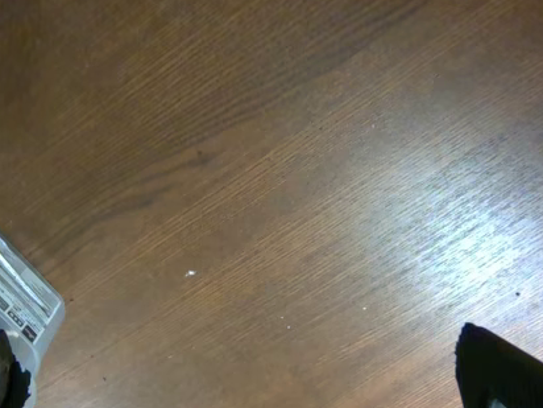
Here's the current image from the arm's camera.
Give me the depth of the spot at pixel column 110, row 3. Answer in a sentence.

The estimated depth of the spot at pixel column 110, row 3 from the camera is 26cm.

Tell me which of the spot at pixel column 37, row 132 and the spot at pixel column 335, row 399 sits nearer to the lens. Answer in a sentence.

Comparing how far the spot at pixel column 37, row 132 and the spot at pixel column 335, row 399 are from the camera, the nearer is the spot at pixel column 37, row 132.

Tell me which of the spot at pixel column 3, row 308 and the spot at pixel column 154, row 324 is more distant from the lens. Answer in a sentence.

Of the spot at pixel column 3, row 308 and the spot at pixel column 154, row 324, the camera is farther from the spot at pixel column 154, row 324.

What's the range from the camera to the spot at pixel column 81, row 108? Answer in a sentence.

The z-distance from the camera to the spot at pixel column 81, row 108 is 27cm.

The spot at pixel column 20, row 31 and the spot at pixel column 37, row 132: distance? Answer in a sentence.

The real-world distance between the spot at pixel column 20, row 31 and the spot at pixel column 37, row 132 is approximately 6cm.

